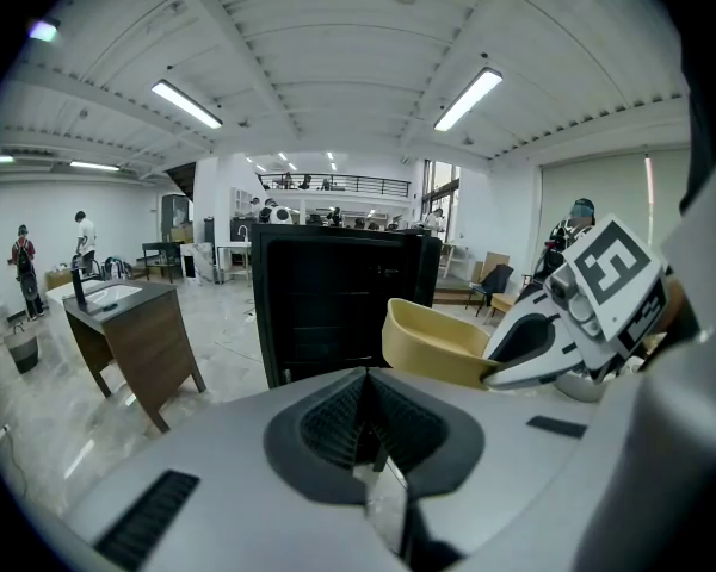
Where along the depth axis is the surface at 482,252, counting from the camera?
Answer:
325.3 centimeters
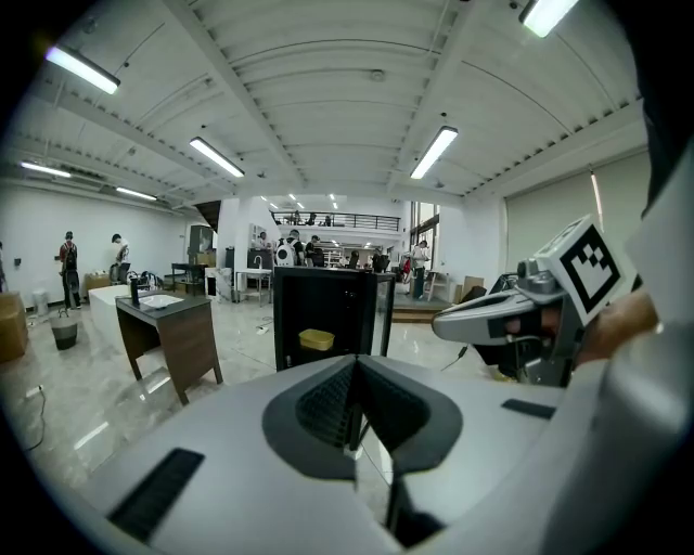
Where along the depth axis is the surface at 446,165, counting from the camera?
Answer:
227.5 centimeters
